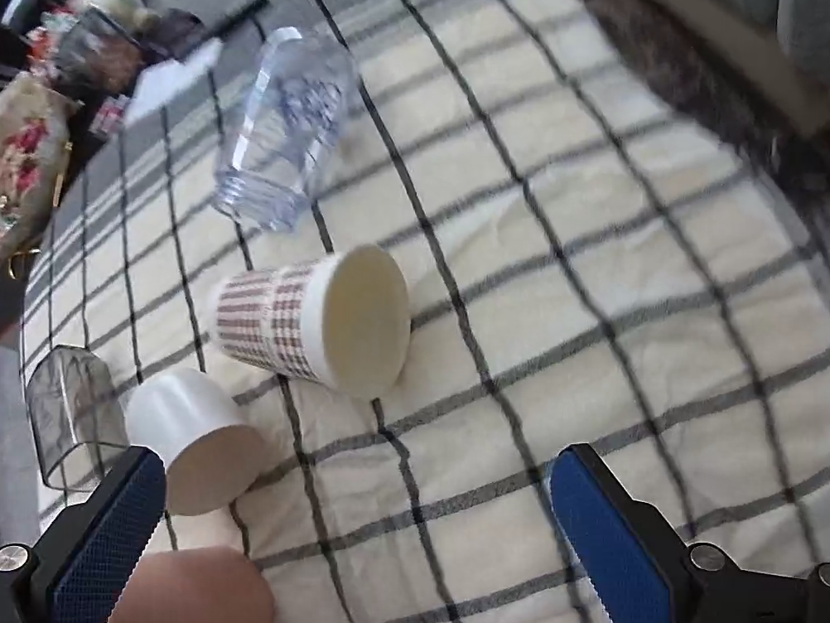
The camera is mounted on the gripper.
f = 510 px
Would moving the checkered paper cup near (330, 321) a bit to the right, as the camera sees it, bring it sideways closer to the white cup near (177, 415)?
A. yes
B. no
B.
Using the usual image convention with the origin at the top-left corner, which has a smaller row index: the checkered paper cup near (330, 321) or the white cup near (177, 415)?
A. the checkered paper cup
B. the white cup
A.
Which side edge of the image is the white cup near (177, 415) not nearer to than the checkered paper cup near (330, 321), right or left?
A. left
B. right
B.
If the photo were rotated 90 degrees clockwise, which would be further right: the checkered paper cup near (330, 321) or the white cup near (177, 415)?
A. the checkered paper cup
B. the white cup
A.
